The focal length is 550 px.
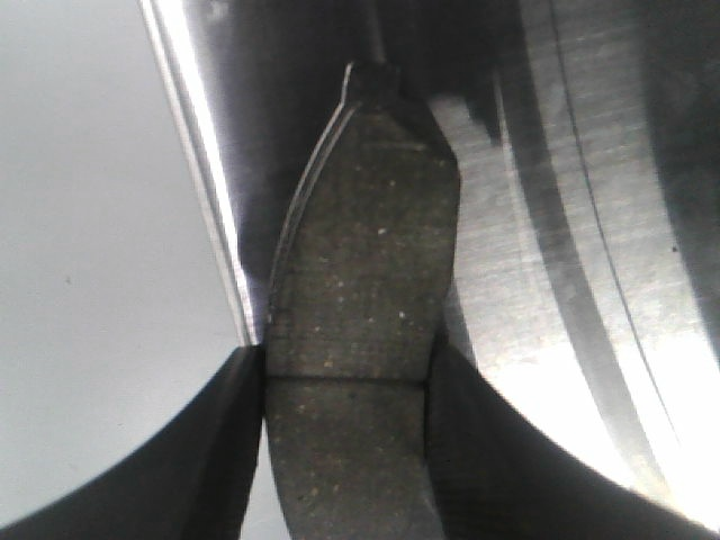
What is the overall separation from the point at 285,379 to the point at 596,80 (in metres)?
0.088

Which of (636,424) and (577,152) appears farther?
(636,424)

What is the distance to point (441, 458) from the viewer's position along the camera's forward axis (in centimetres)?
9.7

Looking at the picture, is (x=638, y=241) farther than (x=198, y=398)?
Yes

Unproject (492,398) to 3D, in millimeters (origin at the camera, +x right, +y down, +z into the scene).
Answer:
(24, 25, 92)

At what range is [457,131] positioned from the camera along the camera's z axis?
0.388 feet

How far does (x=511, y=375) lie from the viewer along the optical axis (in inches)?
5.35

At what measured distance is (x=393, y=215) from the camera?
0.101m

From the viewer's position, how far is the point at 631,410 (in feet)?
0.452

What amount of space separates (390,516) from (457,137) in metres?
0.080

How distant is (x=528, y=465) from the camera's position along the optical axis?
0.239ft

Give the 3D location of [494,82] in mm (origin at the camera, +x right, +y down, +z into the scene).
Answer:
(30, -33, 111)

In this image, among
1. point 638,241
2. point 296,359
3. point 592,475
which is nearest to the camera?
point 592,475

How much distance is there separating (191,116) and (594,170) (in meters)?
0.092

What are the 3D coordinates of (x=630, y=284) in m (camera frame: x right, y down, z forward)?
(0.067, 0.009, 0.132)

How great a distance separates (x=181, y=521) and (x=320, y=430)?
4.8 centimetres

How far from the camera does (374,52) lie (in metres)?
0.110

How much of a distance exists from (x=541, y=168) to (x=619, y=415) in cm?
6.7

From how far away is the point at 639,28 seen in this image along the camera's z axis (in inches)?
4.32

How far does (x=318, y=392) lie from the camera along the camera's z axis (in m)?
0.107

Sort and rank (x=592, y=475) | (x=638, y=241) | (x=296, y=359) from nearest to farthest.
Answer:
(x=592, y=475)
(x=296, y=359)
(x=638, y=241)

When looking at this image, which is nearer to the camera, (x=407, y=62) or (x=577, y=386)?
(x=407, y=62)

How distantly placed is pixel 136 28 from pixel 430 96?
0.074 m
